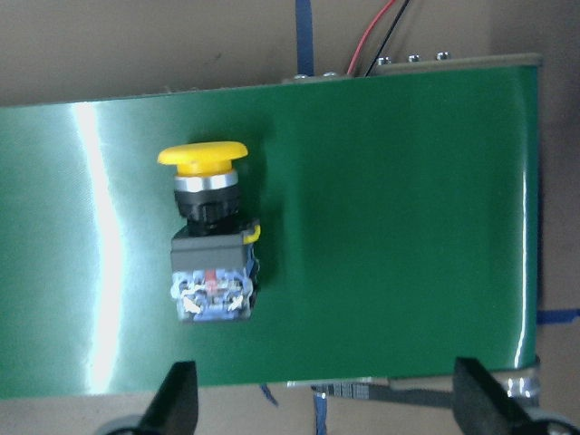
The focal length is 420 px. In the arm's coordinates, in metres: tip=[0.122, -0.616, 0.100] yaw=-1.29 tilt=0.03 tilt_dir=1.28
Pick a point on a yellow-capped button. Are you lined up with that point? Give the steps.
Yellow-capped button: at (202, 159)
Spot straight below the gripper: (317, 319)
Offset right in the picture ≈ -0.050 m
Offset up in the picture ≈ 0.082 m
Picture right, in the arm's axes = (cos(yaw), sin(yaw)) = (cos(-1.29), sin(-1.29)) = (0.277, -0.961)
Picture up, in the arm's axes = (-sin(yaw), cos(yaw)) = (0.961, 0.277)
Move = offset right · picture right + offset up · picture up = -0.050 · (0.277, -0.961) + 0.082 · (0.961, 0.277) = (0.065, 0.071) m
Goal = tip + move = (0.122, -0.616) + (0.065, 0.071) = (0.187, -0.545) m
Length of the move = √(0.065² + 0.071²) = 0.096 m
Lined up (within 0.02 m)? 0.096 ≥ 0.02, so no
